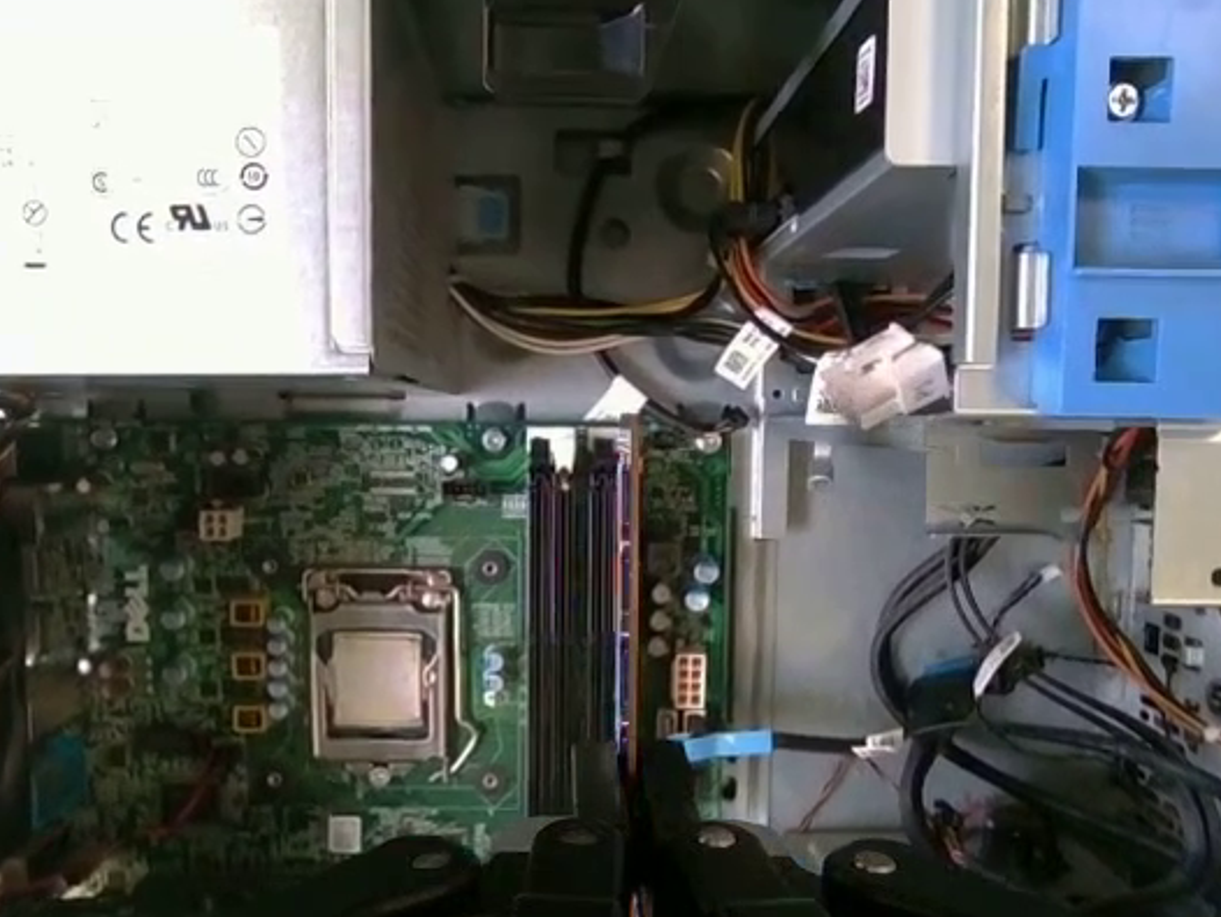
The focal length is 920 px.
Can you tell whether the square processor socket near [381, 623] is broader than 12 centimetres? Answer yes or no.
no

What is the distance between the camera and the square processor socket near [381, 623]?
It's roughly 311 millimetres from the lens.

